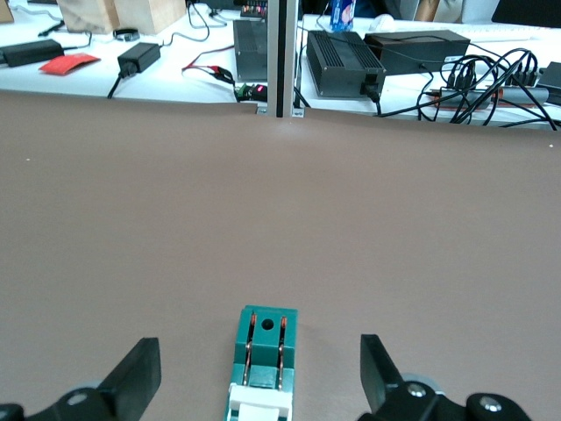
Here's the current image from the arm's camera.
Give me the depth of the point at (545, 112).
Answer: About 58.5 centimeters
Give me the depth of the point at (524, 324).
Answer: About 29.8 centimeters
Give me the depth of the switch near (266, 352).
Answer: About 22.8 centimeters
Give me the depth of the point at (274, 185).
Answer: About 42.8 centimeters
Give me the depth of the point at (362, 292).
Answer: About 31.7 centimeters
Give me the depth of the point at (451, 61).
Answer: About 71.3 centimeters
